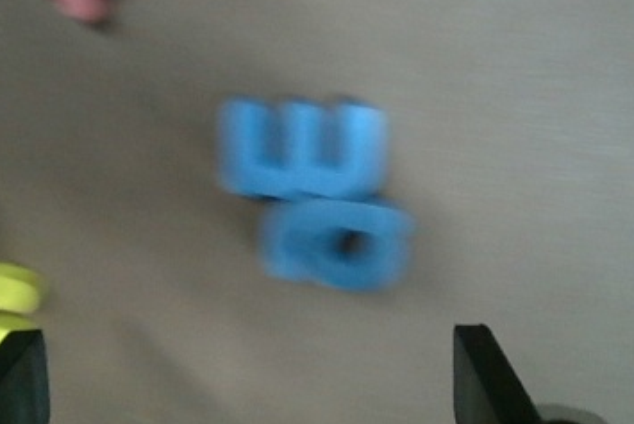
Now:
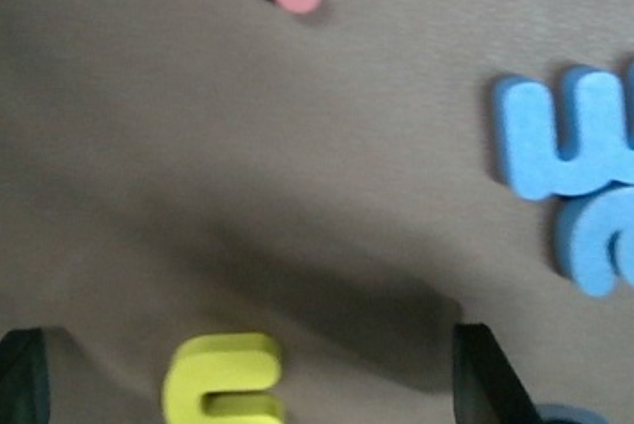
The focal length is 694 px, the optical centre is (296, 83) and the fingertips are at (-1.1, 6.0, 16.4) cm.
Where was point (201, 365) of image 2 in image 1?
out of view
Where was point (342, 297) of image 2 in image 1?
[95, 250]
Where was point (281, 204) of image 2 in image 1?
[55, 168]
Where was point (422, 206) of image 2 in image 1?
[162, 187]
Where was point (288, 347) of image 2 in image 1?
[50, 284]
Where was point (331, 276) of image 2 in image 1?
[89, 232]
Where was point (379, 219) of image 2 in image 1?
[128, 191]
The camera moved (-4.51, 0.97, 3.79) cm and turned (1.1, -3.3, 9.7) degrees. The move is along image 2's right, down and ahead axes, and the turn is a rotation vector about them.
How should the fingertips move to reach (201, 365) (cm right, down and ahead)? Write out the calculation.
In image 1: out of view, so can't triangulate
Estimated depth ≈ 14.2 cm
Right of the camera = (x - centre x) × depth / focal length = (201 - 296) × 14.2 / 694 = -1.9 cm
Down from the camera = (y - centre y) × depth / focal length = (365 - 83) × 14.2 / 694 = 5.8 cm
From the fingertips = (right, down, depth) - fingertips = (-1.9, 5.8, 14.2) - (-1.1, 6.0, 16.4) = (-0.8, -0.2, -2.2) cm
Would closing now pinch that exact spot? yes
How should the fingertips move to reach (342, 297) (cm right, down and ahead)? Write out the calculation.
In image 1: (95, 250)
Lens distortion: small
Without the rotation = (95, 250) rotated by (-1.1, 3.3, -9.7) degrees = (168, 290)
Disparity in x = 168 - 342 = -174 px
Pixels from centre = 168 - 296 = -128 px
Depth = (focal length × move right - pixels from centre × move ahead) / disparity = (694 × (-4.51) - (-128) × 3.79) / (-174) = (-3129.94 - (-485.12)) / (-174) = -2644.82 / (-174) = 15.2 cm
Right of the camera = (x - centre x) × depth / focal length = (342 - 296) × 15.2 / 694 = 1.0 cm
Down from the camera = (y - centre y) × depth / focal length = (297 - 83) × 15.2 / 694 = 4.7 cm
From the fingertips = (right, down, depth) - fingertips = (1.0, 4.7, 15.2) - (-1.1, 6.0, 16.4) = (2.1, -1.3, -1.2) cm
Would closing now pinch that exact spot? maybe
